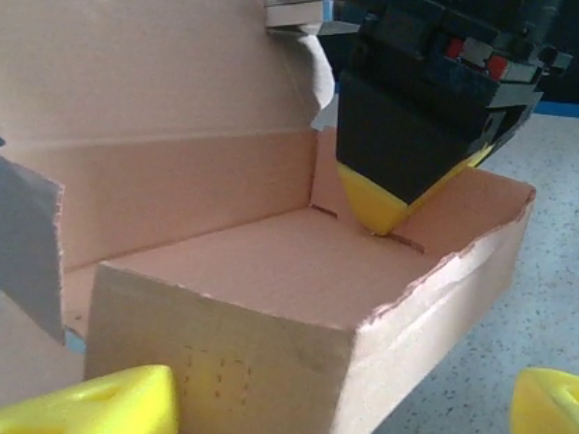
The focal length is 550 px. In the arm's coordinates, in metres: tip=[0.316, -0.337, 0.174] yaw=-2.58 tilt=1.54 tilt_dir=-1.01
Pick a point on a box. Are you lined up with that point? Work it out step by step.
Box: pixel (81, 17)
Spot straight below the gripper: (342, 396)
Error right in the image ≈ -0.078 m
Error up in the image ≈ 0.111 m
Image right, in the arm's axes = (cos(yaw), sin(yaw)) = (cos(-2.58), sin(-2.58)) = (-0.846, -0.533)
Image up, in the arm's axes = (-sin(yaw), cos(yaw)) = (0.533, -0.846)
Move = error right * image right + error up * image up = -0.078 * (-0.846, -0.533) + 0.111 * (0.533, -0.846) = (0.125, -0.052) m
Goal = tip + move = (0.316, -0.337) + (0.125, -0.052) = (0.441, -0.389) m
Distance to move = sqrt(0.125^2 + (-0.052)^2) = 0.135 m
Lined up (within 0.02 m)? 0.135 >= 0.02, so no
